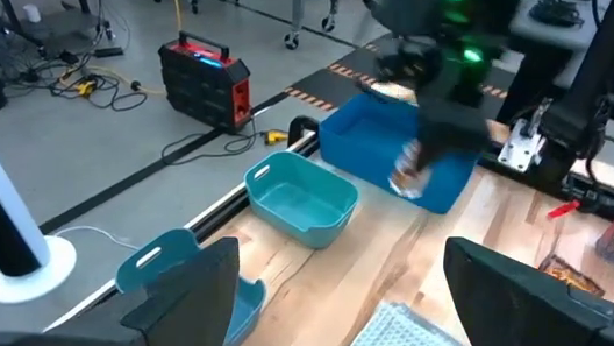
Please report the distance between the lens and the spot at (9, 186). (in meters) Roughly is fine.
1.19 meters
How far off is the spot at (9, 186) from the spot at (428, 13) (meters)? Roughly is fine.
1.38 meters
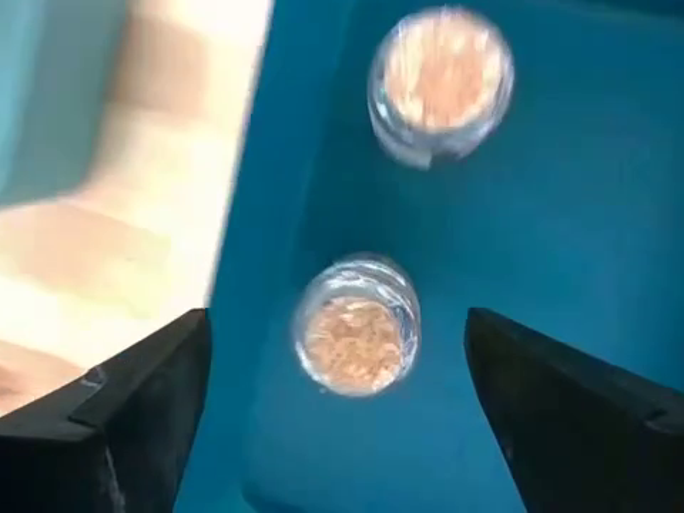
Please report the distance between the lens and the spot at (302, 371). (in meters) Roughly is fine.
0.20 meters
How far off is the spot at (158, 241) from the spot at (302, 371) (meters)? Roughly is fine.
0.09 meters
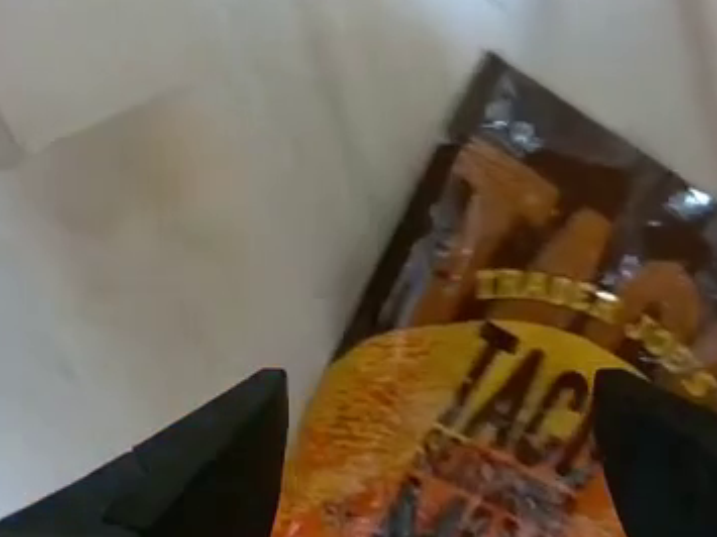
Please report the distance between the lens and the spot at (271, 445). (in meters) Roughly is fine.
0.09 meters
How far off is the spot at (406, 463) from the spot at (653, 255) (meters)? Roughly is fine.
0.06 meters
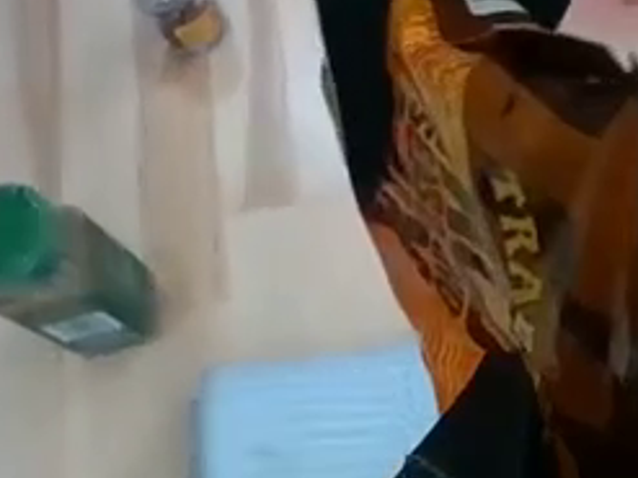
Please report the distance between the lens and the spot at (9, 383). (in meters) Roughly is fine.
0.46 meters
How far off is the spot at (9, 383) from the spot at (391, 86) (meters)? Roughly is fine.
0.38 meters
